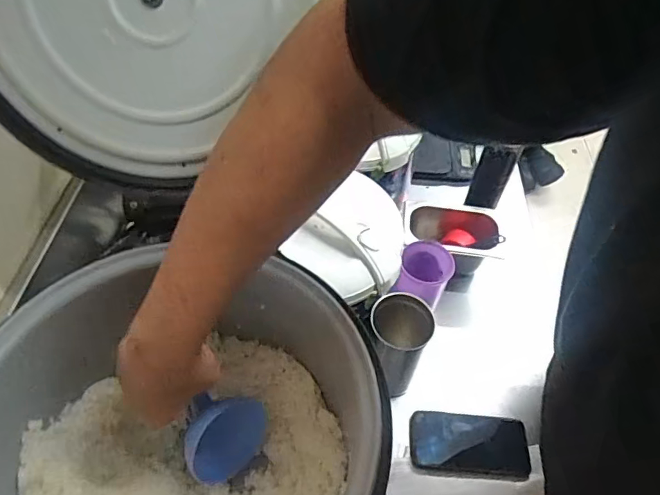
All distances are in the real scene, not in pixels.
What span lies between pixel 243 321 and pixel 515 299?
457 mm

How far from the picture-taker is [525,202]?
2.517ft

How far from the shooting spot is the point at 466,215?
86.5 centimetres

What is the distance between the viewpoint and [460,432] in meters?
0.702

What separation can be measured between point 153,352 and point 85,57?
0.950 feet

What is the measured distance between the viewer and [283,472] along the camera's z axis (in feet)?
1.812

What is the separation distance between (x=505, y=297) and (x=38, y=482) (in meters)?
0.685

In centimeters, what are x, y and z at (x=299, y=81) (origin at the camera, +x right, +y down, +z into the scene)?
(-2.0, -10.8, 31.8)

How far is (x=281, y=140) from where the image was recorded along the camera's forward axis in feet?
1.099

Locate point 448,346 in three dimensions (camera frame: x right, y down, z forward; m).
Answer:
(0.205, 0.171, 0.835)

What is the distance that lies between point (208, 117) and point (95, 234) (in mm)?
513

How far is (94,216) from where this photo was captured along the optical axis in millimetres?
865

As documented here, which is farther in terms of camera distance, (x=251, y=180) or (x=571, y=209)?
(x=571, y=209)

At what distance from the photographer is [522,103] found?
0.333 meters

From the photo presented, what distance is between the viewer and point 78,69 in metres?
0.466

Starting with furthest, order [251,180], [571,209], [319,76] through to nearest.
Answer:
1. [571,209]
2. [251,180]
3. [319,76]

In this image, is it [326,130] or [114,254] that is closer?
[326,130]

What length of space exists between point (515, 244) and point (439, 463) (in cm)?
35.9

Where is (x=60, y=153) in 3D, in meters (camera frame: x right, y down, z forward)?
(-0.269, -0.094, 0.489)

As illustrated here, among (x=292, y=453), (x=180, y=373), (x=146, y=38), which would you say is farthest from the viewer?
(x=292, y=453)

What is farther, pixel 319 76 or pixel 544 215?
pixel 544 215

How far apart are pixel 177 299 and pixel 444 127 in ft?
0.777

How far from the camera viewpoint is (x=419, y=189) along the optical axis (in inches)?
40.28
